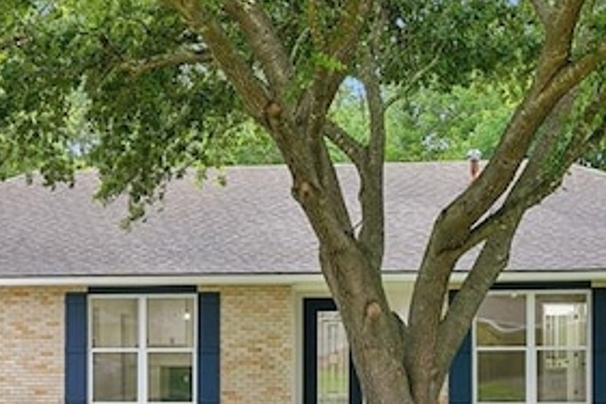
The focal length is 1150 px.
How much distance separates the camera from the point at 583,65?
9.86 m

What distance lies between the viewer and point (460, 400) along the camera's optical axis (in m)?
17.1

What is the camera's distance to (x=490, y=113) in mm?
33534

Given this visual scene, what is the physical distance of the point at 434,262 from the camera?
38.3 feet

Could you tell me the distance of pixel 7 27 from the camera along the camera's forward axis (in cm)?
1019

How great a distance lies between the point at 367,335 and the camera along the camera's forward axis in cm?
1132

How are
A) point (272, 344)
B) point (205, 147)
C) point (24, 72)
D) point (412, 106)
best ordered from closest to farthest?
point (24, 72), point (205, 147), point (272, 344), point (412, 106)

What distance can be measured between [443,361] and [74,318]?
767 cm

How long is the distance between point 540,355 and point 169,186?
7.89 m

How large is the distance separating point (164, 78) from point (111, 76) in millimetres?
1077

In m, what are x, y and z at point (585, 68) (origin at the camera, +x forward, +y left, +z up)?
(9.88, -2.39, 1.13)

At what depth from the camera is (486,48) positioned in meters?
12.7

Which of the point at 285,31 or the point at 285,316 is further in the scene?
the point at 285,316

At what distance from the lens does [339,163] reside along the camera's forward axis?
23270 mm

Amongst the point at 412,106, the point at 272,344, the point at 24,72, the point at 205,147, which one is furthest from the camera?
the point at 412,106

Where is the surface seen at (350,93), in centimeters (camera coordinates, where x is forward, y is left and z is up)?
(2337, -95, 216)

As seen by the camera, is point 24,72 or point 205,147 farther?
point 205,147

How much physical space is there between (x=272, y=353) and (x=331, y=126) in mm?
5959

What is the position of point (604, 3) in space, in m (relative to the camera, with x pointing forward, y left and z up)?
(12.20, -3.14, 2.06)

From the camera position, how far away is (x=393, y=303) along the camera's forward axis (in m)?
18.2

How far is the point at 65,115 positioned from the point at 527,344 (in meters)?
8.04

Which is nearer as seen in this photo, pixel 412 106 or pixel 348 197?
pixel 348 197

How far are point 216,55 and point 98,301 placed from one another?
8364 mm
